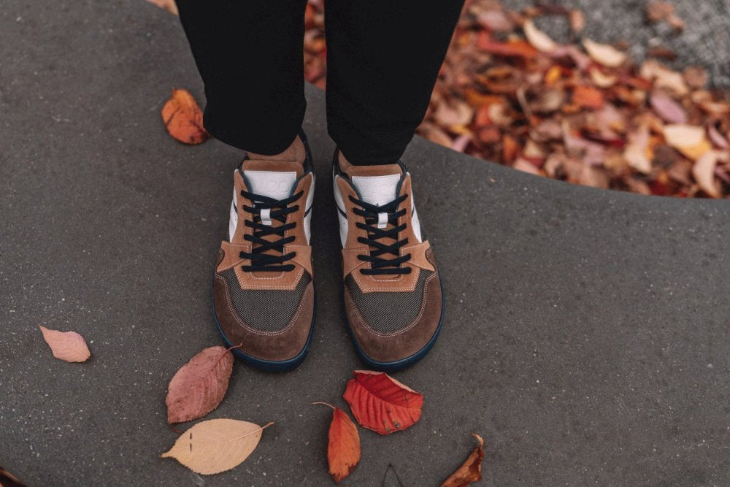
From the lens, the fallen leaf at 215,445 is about 0.710 m away.
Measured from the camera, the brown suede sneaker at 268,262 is 0.739 m away.
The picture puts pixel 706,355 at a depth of 0.794 m.
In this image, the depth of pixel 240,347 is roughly 0.736 m.
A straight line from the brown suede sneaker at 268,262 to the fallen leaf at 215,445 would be 0.189 m long.
